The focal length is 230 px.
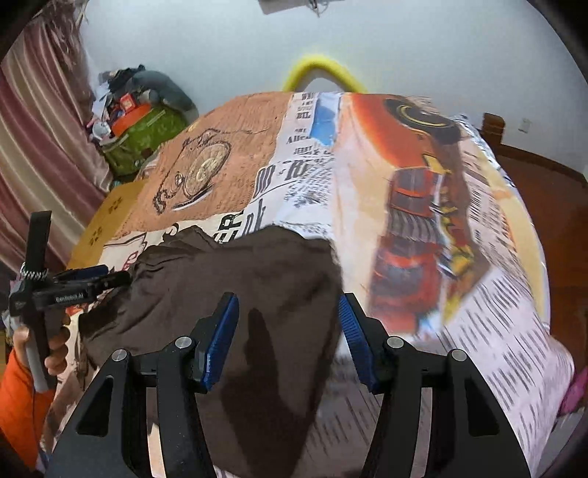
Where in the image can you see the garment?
(257, 268)

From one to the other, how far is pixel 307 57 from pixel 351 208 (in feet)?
3.561

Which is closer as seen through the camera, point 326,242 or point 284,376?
point 284,376

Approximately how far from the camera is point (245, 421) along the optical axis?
0.102 m

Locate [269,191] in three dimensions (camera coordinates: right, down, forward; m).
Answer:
(-0.021, -0.061, 0.256)

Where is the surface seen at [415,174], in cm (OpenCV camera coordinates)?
(16.7, -9.3, 25.4)

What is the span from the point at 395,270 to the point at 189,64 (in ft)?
4.778

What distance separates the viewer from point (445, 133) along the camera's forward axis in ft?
0.905

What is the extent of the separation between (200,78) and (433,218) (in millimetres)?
1399

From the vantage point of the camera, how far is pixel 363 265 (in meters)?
0.146

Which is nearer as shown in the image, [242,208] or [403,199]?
[403,199]

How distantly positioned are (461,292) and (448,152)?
0.258 meters

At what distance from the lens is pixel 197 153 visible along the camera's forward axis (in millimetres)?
427

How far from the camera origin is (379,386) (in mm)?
60

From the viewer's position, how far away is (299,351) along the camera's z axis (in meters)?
0.125

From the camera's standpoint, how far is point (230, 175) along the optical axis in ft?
1.138

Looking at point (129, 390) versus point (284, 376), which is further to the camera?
point (284, 376)

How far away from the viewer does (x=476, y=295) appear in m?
0.108

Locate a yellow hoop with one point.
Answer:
[325, 66]
